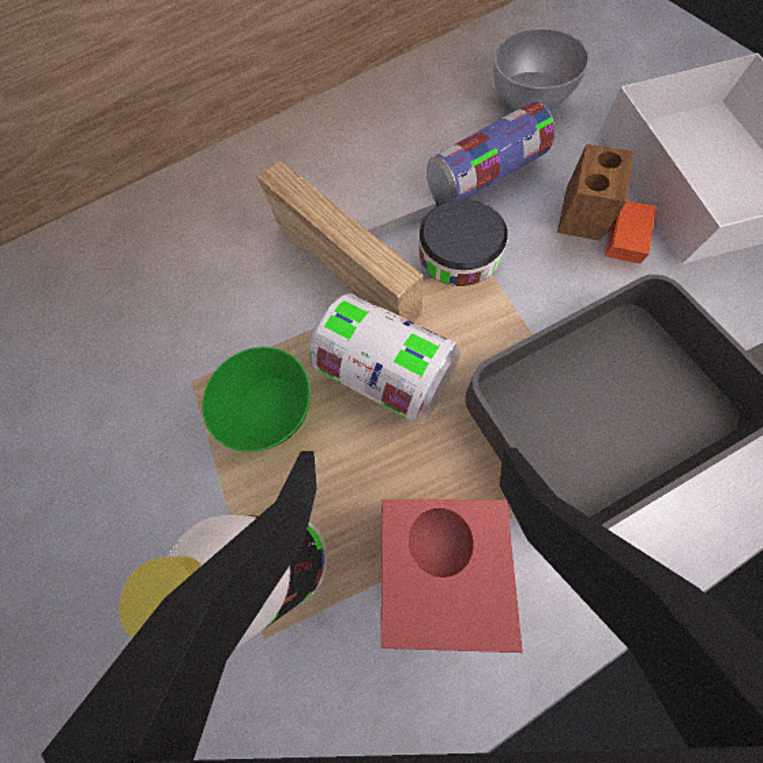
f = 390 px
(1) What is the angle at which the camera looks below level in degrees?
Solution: 69 deg.
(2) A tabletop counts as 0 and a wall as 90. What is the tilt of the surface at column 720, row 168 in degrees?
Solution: 0 deg.
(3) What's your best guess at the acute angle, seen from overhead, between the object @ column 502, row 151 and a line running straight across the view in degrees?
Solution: 32 deg.
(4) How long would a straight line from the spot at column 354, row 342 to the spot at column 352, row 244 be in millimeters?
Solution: 98 mm.
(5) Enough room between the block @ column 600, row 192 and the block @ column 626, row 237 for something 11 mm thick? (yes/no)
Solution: No.
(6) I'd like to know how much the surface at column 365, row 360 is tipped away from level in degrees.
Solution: 33 deg.
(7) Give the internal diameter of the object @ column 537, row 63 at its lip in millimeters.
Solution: 100 mm.
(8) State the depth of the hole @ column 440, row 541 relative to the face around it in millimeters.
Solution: 20 mm.
